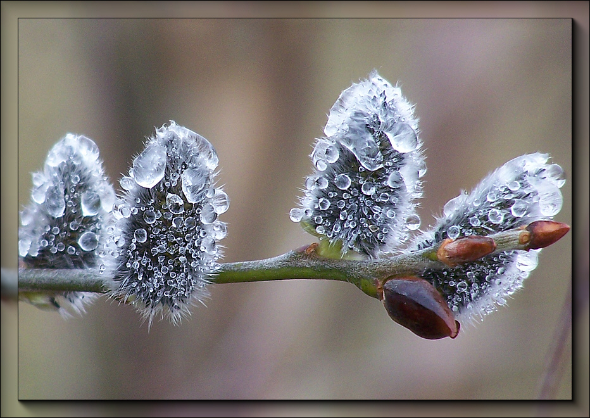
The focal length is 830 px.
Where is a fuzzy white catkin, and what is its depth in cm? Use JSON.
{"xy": [168, 225], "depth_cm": 9.3}
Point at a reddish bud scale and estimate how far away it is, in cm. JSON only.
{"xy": [419, 308], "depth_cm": 8.9}
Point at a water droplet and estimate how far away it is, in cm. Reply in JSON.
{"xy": [150, 166], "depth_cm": 9.2}
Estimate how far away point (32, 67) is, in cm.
12.5
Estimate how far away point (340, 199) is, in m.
0.092
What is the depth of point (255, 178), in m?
0.124
